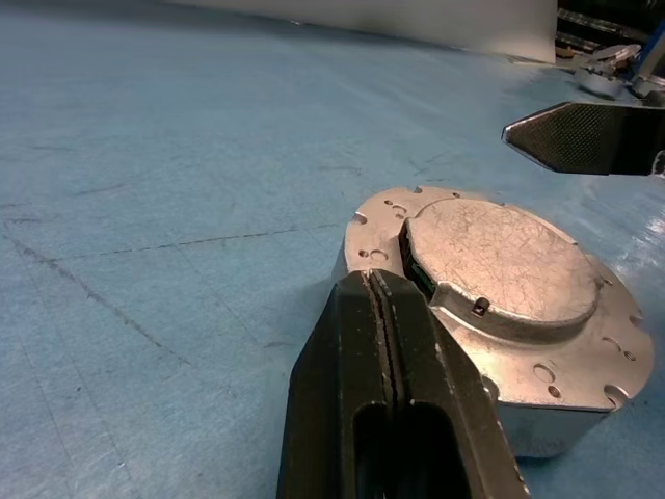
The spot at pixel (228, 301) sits 13.9 centimetres from the camera.
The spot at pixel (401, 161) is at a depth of 27.5 centimetres.
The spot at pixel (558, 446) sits 10.9 centimetres from the camera.
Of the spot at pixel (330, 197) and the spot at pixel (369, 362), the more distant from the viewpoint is the spot at pixel (330, 197).
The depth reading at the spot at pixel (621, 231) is 27.1 centimetres.
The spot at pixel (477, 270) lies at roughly 11.6 centimetres from the camera.
